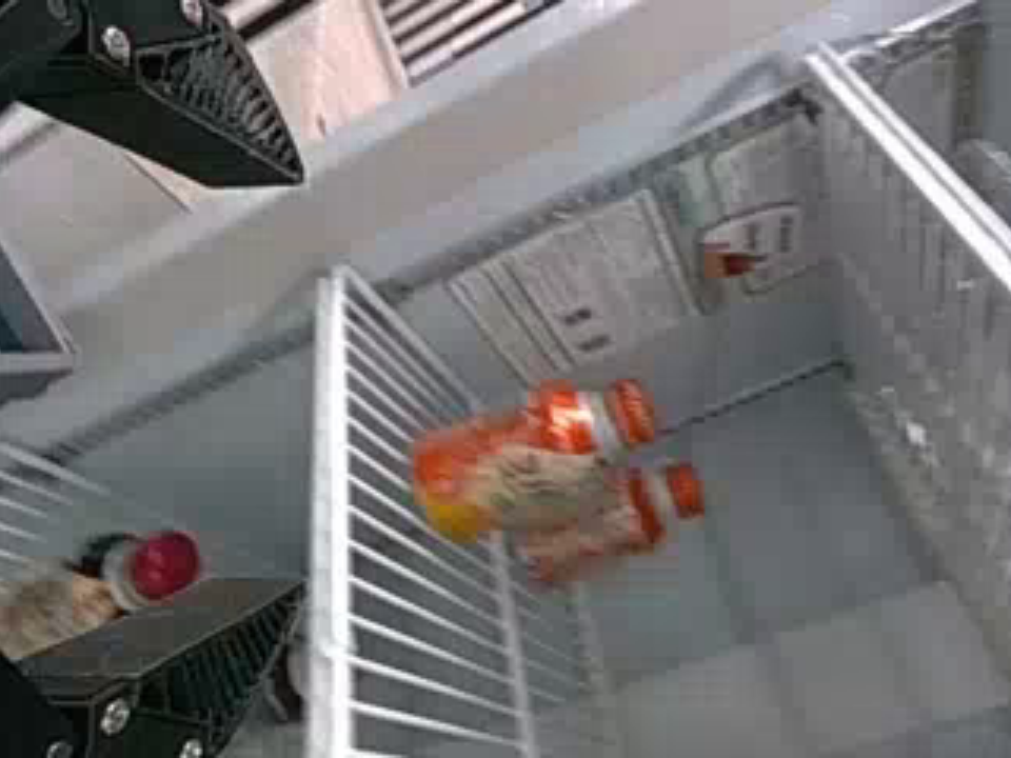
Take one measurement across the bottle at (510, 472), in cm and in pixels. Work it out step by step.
Physical size ≈ 12.8 cm
Endpoints: (426, 509), (653, 411)
Size in the image = √((653 - 426)² + (509 - 411)²) = 247 px
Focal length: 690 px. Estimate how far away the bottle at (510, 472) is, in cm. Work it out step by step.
Distance = focal length · physical size / size in the image = 690 · 12.8 / 247 = 35.8 cm
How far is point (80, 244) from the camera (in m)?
1.184
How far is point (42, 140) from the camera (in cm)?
104.9
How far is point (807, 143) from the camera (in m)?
0.405
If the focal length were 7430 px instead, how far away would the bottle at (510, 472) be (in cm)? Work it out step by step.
Distance = focal length · physical size / size in the image = 7430 · 12.8 / 247 = 385.0 cm
